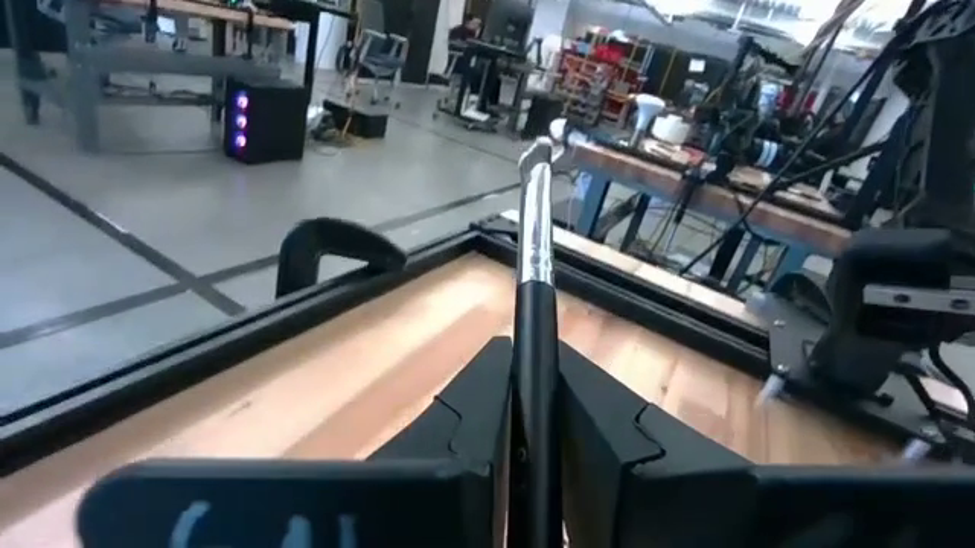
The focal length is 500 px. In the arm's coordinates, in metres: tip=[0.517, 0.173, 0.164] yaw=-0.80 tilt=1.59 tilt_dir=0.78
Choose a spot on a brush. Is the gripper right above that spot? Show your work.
Brush: pixel (533, 289)
Where the gripper would land: (536, 364)
Offset right in the image ≈ -0.006 m
Offset up in the image ≈ 0.000 m
Image right, in the arm's axes = (cos(yaw), sin(yaw)) = (cos(-0.80), sin(-0.80)) = (0.697, -0.717)
Image up, in the arm's axes = (-sin(yaw), cos(yaw)) = (0.717, 0.697)
Move = offset right × image right + offset up × image up = -0.006 × (0.697, -0.717) + 0.000 × (0.717, 0.697) = (-0.004, 0.004) m
Target = tip + move = (0.517, 0.173) + (-0.004, 0.004) = (0.513, 0.177) m
Distance to move = √((-0.004)² + 0.004²) = 0.006 m
Lined up (within 0.02 m)? 0.006 < 0.02, so yes
